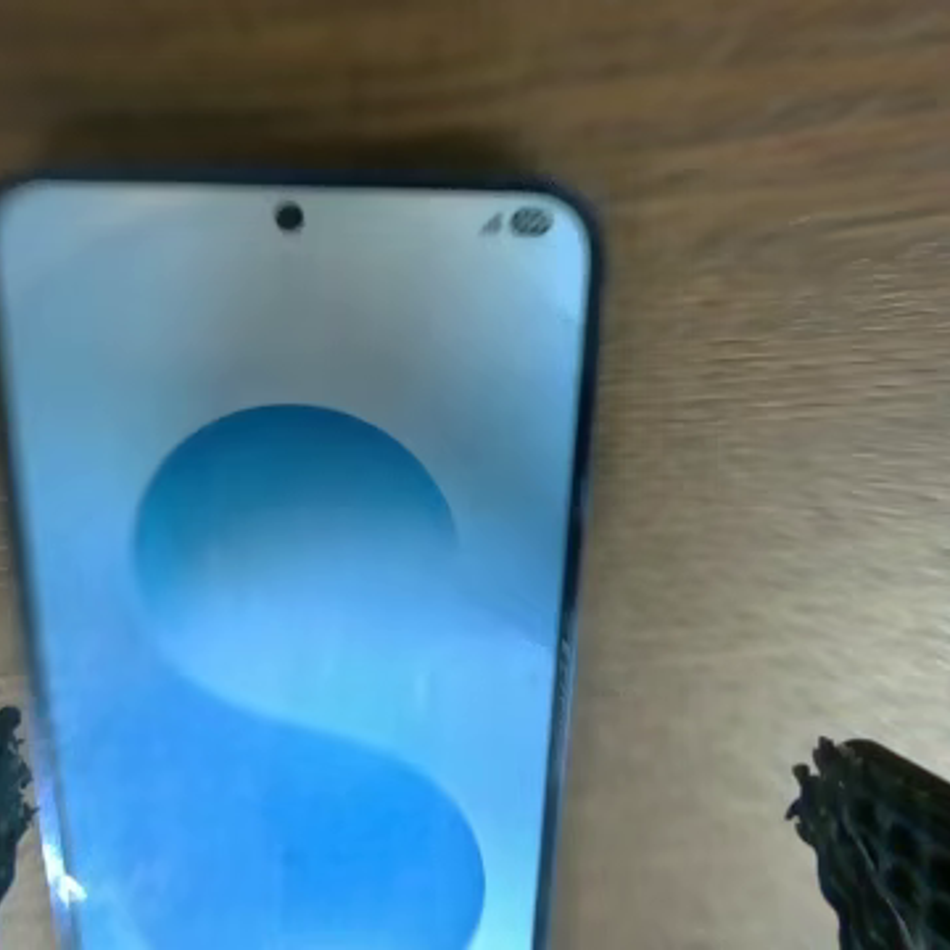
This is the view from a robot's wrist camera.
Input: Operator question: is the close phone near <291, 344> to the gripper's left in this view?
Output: yes
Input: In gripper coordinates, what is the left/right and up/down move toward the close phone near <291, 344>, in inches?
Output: left by 0.7 inches / up by 1.5 inches
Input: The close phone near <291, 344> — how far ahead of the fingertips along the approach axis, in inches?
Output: roughly 1.4 inches
